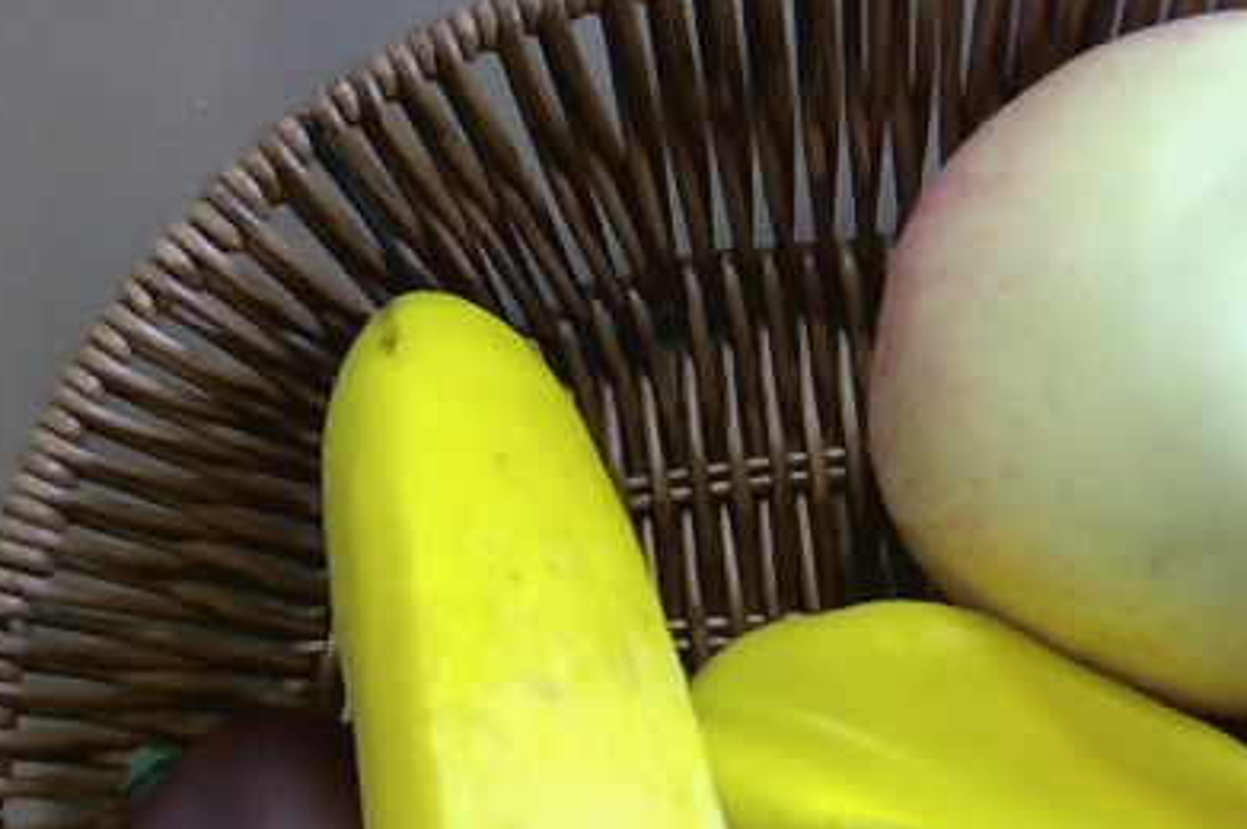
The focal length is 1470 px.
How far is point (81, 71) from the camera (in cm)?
25.8
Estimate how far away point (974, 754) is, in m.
0.164
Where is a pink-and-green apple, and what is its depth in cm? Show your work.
Location: (1162, 374)
Edges: (1162, 27), (1162, 693)
Size in pixels = 693 - 27 = 666 px
True size ≈ 7.4 cm
Depth = focal length · true size / size in pixels = 1470 · 7.4 / 666 = 16.3 cm
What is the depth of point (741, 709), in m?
0.171
